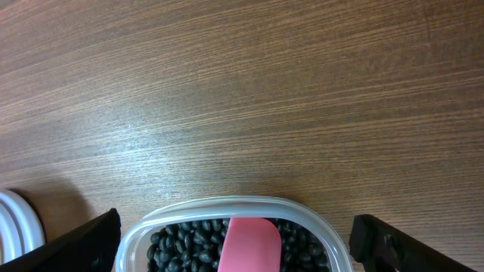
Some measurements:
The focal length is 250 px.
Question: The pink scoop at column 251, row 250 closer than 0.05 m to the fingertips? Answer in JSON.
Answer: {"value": false}

